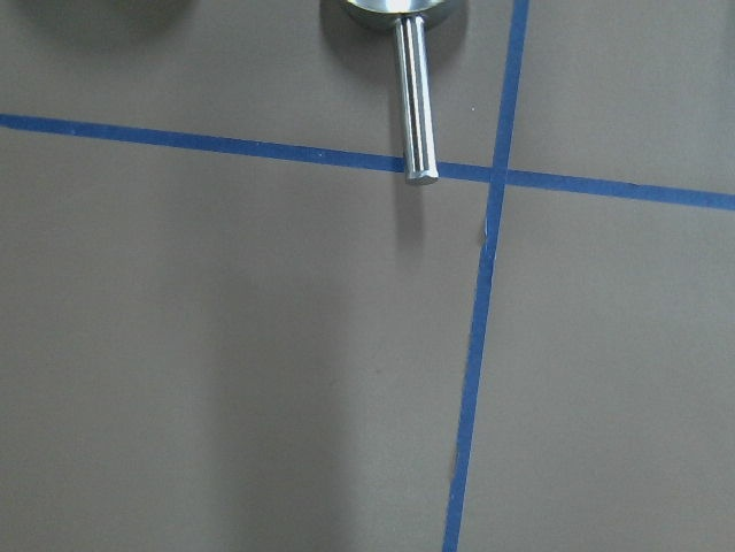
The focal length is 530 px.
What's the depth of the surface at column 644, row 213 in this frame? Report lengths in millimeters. 347 mm
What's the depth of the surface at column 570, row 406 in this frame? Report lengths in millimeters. 353 mm
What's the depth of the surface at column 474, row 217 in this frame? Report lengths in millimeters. 351 mm
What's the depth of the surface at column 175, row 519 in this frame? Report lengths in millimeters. 369 mm
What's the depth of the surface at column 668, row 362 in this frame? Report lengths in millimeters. 349 mm
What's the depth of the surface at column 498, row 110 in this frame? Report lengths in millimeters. 348 mm
